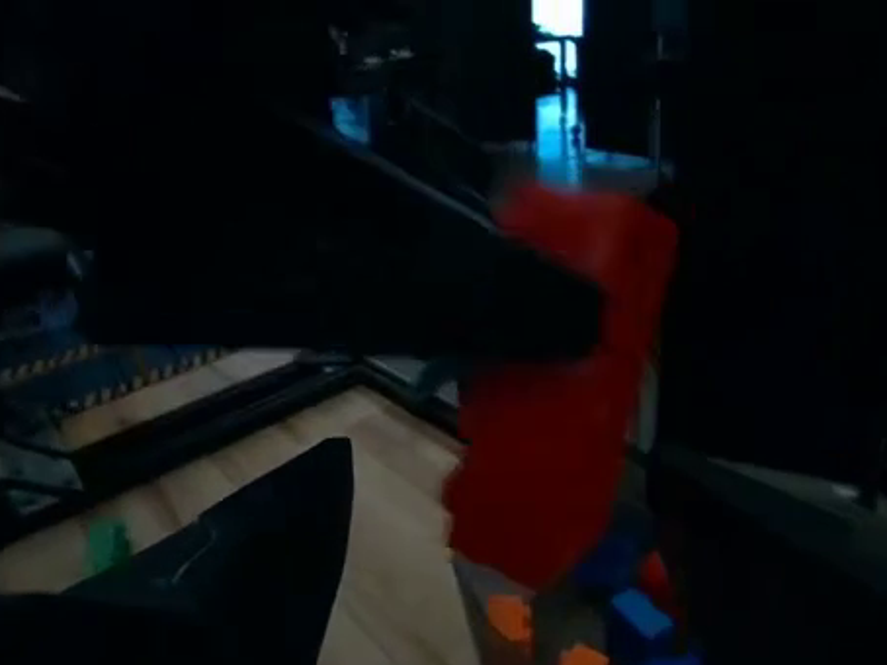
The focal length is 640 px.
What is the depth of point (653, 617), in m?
0.353
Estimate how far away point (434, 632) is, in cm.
40.0
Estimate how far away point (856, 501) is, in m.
1.587
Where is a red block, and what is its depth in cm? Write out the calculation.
Pixel: (544, 411)
Endpoints: (481, 371), (636, 404)
Size in the image = sqrt((636 - 481)^2 + (404 - 371)^2) = 158 px
True size ≈ 3.0 cm
Distance from the camera = focal length * true size / size in the image = 640 * 3.0 / 158 = 12.2 cm
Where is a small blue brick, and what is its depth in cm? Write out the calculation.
Pixel: (639, 624)
Endpoints: (606, 628), (671, 628)
Size in the image = 671 - 606 = 65 px
True size ≈ 3.5 cm
Distance from the camera = focal length * true size / size in the image = 640 * 3.5 / 65 = 34.5 cm
